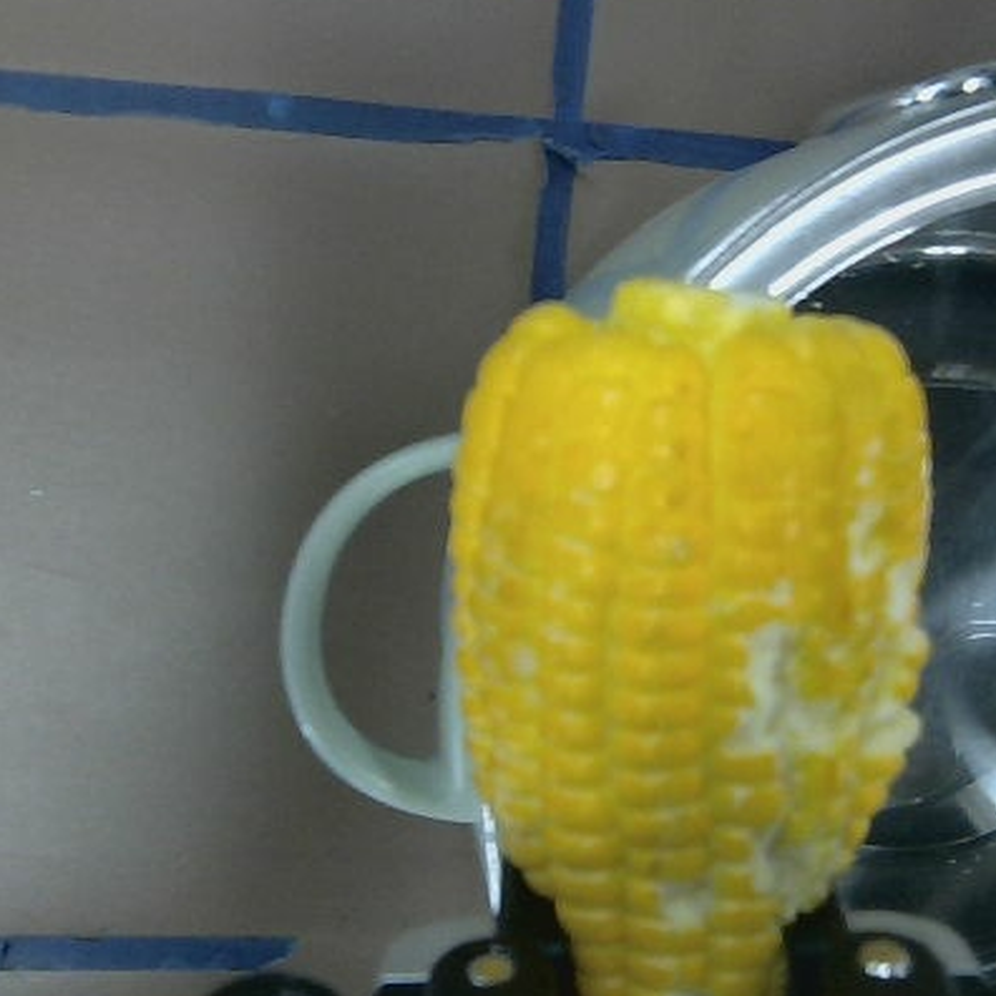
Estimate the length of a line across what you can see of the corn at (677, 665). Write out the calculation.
True span ≈ 5.2 cm
Edge pixels: (459, 665), (921, 665)
Apparent span = 921 − 459 = 462 px
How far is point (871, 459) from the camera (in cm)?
12.4
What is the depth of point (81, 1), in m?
0.312
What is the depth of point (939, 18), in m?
0.339
